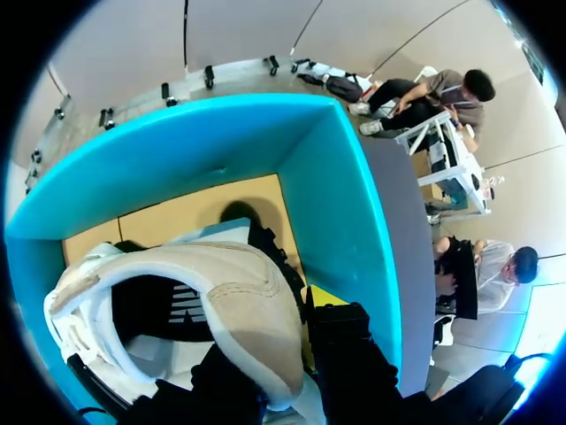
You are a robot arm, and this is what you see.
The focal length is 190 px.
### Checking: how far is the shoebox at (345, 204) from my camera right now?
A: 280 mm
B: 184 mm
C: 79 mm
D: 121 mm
D: 121 mm

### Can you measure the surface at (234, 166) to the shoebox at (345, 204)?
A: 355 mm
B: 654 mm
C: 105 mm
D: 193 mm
C: 105 mm

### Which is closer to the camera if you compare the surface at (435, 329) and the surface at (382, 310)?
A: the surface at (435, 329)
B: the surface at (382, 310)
B: the surface at (382, 310)

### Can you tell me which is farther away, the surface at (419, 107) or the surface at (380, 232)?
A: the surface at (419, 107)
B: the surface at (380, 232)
A: the surface at (419, 107)

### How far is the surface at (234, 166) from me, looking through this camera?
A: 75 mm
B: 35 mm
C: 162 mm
C: 162 mm

